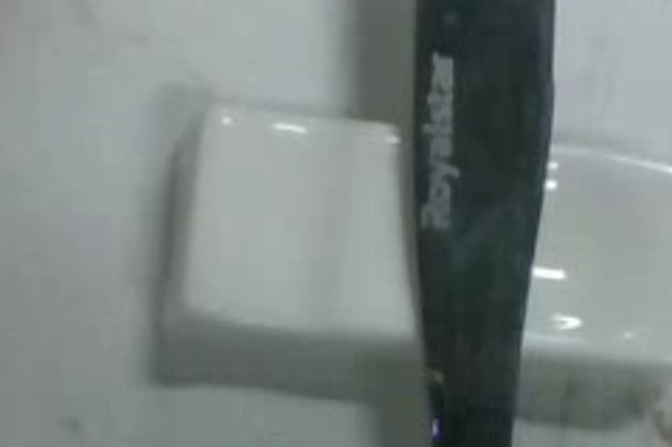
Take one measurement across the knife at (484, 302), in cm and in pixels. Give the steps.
Real size ≈ 1.4 cm
Opposite edges: (416, 301), (526, 304)
Size in pixels = √((526 − 416)² + (304 − 301)²) = 110 px
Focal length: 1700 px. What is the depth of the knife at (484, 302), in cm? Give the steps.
Depth = focal length × real size / size in pixels = 1700 × 1.4 / 110 = 21.6 cm
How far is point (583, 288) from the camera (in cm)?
22.7
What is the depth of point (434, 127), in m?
0.225
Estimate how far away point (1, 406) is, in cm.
23.4
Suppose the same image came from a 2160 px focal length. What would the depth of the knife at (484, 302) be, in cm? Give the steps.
Depth = focal length × real size / size in pixels = 2160 × 1.4 / 110 = 27.5 cm
